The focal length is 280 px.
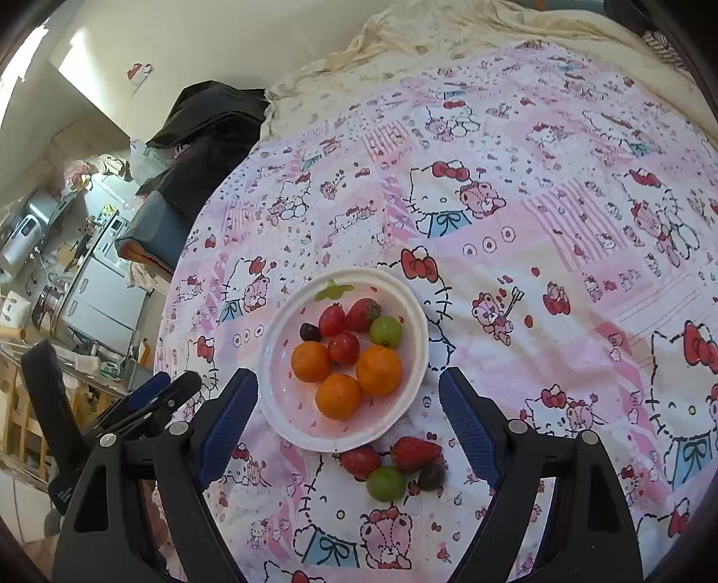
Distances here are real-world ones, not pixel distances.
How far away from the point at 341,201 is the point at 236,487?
423mm

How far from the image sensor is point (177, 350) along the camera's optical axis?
0.403 m

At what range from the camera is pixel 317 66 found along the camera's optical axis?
99.9cm

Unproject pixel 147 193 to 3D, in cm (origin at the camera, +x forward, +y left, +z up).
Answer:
(61.0, 58.4, 30.8)

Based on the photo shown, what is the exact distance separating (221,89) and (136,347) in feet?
6.942

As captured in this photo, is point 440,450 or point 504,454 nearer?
point 504,454

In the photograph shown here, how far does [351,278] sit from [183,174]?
0.669 meters

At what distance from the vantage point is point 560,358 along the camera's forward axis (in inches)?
6.61

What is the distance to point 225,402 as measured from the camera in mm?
88

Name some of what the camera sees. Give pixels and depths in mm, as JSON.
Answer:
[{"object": "red tomato", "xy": [362, 461], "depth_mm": 202}, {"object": "dark grape", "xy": [310, 332], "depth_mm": 302}, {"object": "strawberry", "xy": [363, 314], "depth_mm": 272}, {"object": "green grape", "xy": [385, 332], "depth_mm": 251}, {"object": "white plate", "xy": [417, 323], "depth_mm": 246}]

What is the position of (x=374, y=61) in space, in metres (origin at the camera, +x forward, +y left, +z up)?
(0.828, -0.109, 0.982)

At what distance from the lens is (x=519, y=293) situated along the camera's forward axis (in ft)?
0.676

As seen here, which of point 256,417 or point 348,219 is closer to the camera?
point 256,417

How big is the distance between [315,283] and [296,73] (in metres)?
1.371

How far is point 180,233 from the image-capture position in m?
0.570

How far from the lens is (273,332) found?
32.8 cm

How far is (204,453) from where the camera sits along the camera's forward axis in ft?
0.211

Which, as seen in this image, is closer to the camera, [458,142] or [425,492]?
[425,492]
